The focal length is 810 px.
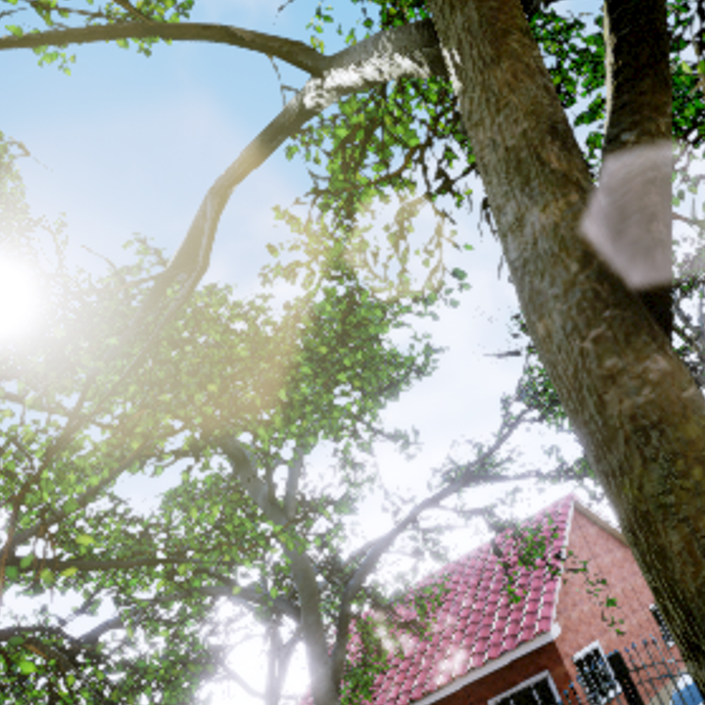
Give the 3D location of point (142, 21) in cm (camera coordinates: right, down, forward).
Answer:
(-130, -213, 524)

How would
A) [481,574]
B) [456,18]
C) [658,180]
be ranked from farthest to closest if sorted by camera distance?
[481,574] → [456,18] → [658,180]

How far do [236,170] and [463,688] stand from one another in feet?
65.0

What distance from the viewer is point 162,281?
27.5 feet

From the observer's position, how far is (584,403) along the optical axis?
8.43 ft

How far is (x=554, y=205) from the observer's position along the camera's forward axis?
8.88 feet

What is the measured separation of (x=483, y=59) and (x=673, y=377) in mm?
1390

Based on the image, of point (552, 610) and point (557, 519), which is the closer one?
point (552, 610)

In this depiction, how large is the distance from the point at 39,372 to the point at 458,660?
60.7 ft

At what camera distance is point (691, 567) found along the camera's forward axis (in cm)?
233

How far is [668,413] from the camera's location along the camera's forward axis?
2.44 meters

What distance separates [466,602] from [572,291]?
24.5 m

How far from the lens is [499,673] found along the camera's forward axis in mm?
22739

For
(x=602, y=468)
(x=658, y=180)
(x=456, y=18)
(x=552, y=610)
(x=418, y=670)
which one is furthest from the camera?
(x=418, y=670)

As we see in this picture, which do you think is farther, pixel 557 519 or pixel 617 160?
pixel 557 519

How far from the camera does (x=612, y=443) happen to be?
8.21ft

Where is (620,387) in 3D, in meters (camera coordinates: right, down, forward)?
(0.86, 0.11, 2.50)

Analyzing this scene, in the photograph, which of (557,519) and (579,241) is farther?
(557,519)

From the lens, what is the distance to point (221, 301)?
11.1 metres

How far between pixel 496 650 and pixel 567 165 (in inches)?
848

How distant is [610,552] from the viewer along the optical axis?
27.6 meters

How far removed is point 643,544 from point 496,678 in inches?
867

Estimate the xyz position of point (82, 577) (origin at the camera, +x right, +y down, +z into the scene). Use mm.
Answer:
(-4772, 4003, 17198)
